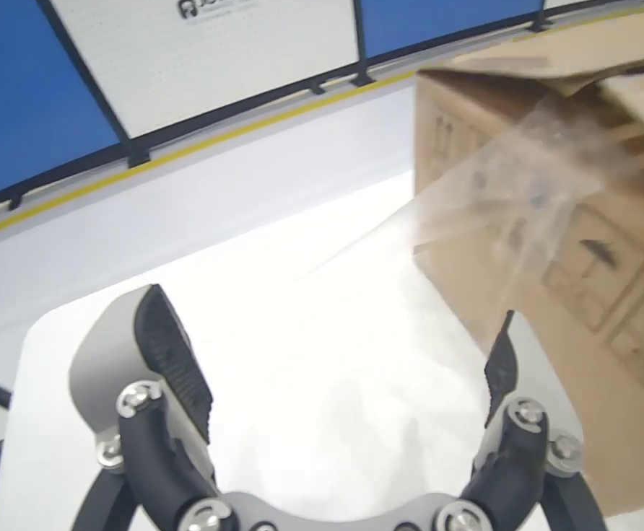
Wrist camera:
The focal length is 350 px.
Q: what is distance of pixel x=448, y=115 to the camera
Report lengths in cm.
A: 19.4 cm
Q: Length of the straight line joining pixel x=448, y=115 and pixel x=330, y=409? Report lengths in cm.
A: 20.5 cm
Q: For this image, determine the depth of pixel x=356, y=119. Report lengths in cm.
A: 195.5 cm
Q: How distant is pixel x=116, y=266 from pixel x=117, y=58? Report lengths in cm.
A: 107.5 cm
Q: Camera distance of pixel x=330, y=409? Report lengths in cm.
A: 24.3 cm
